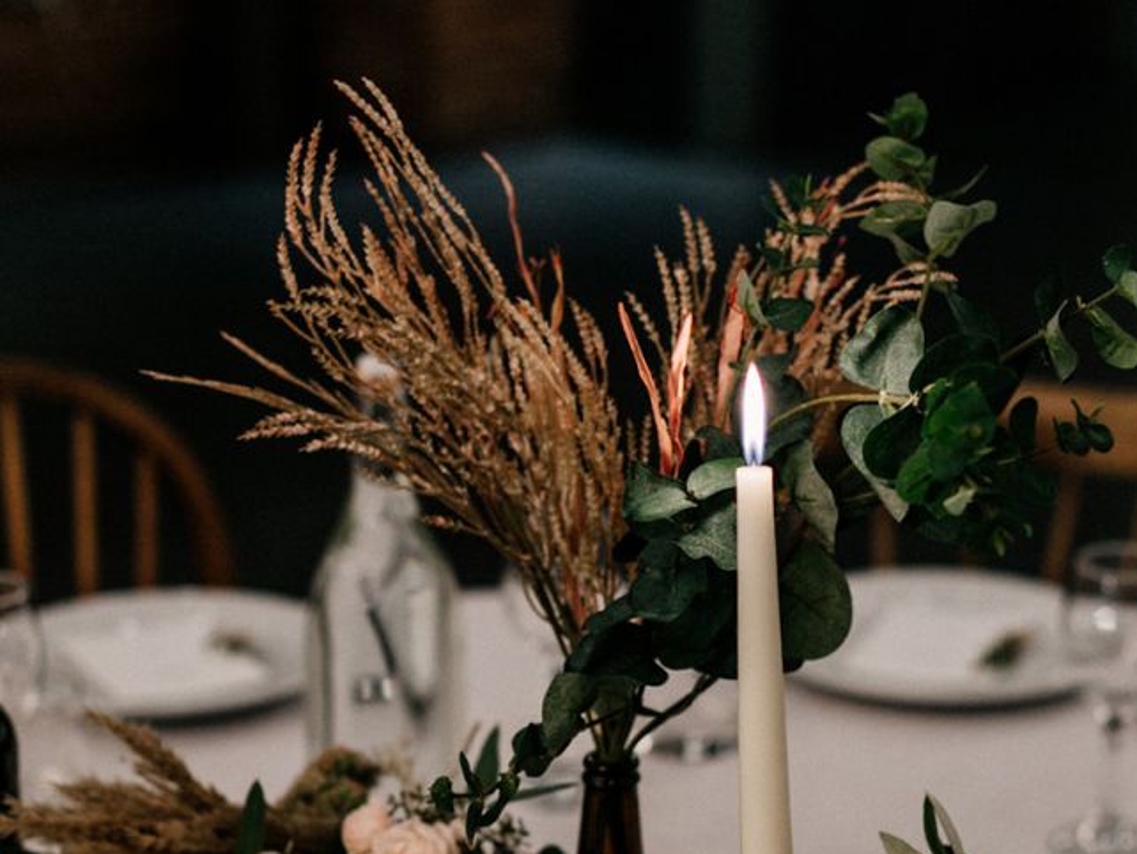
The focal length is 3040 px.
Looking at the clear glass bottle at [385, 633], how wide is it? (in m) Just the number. 0.1
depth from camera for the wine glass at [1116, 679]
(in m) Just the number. 2.0
